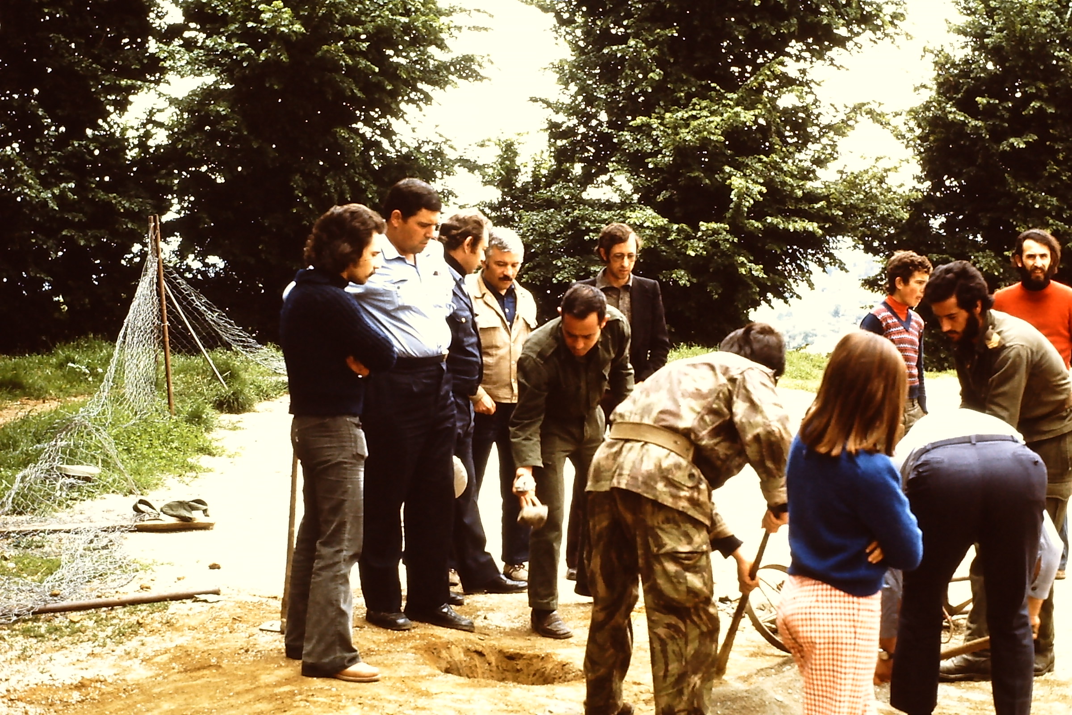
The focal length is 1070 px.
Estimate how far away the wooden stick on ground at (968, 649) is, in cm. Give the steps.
Opposite edges: (940, 654), (990, 641)
Real span ≈ 20.7 cm
Span in pixels = √((990 - 940)² + (654 - 641)²) = 52 px
Depth = focal length × real span / span in pixels = 1070 × 20.7 / 52 = 425.9 cm
